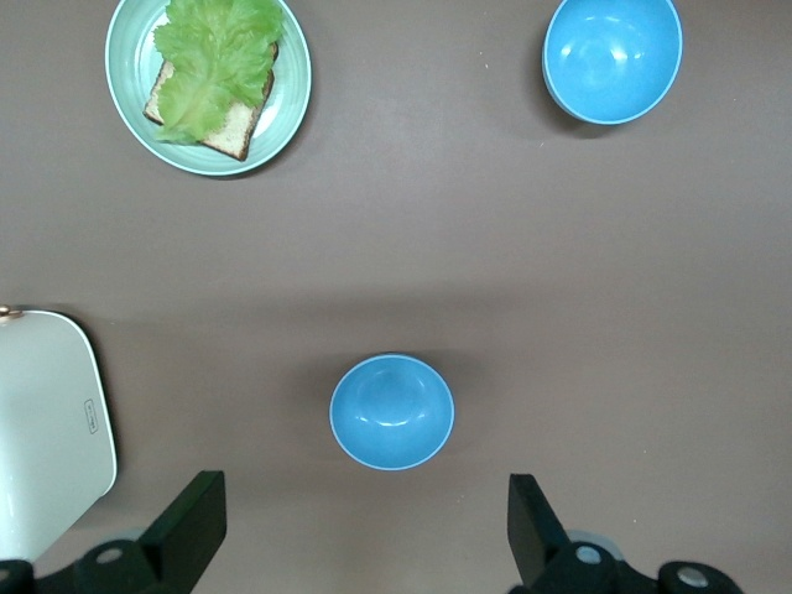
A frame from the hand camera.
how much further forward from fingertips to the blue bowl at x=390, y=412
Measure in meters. Looks like 0.392 meters.
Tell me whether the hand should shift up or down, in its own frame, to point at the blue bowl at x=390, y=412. The gripper should go down.
